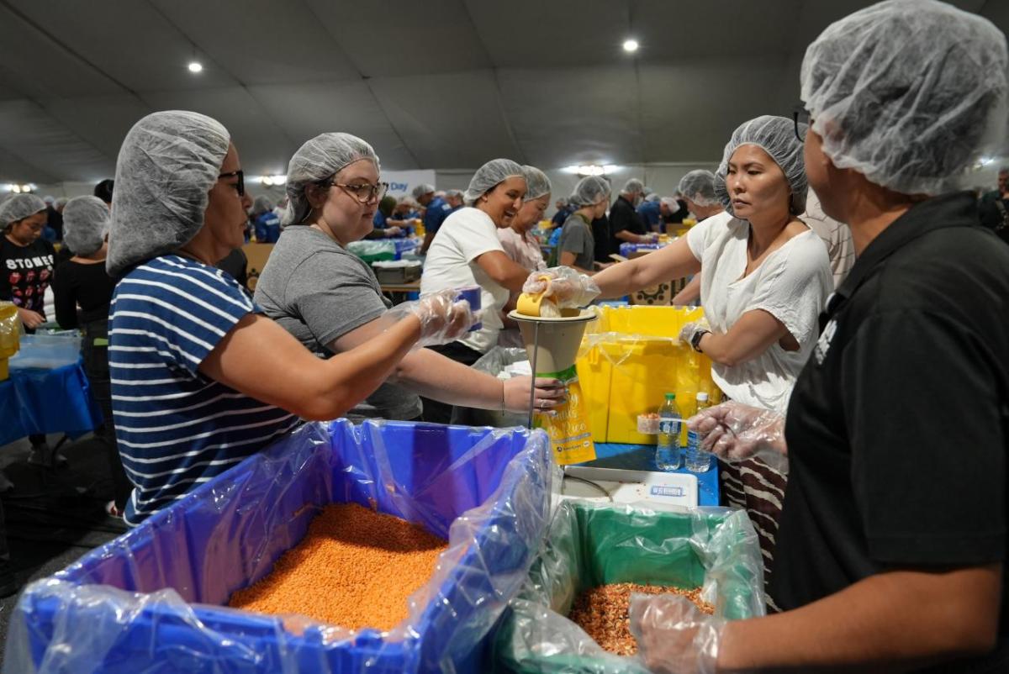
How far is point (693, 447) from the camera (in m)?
2.020
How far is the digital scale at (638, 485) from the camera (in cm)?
188.2
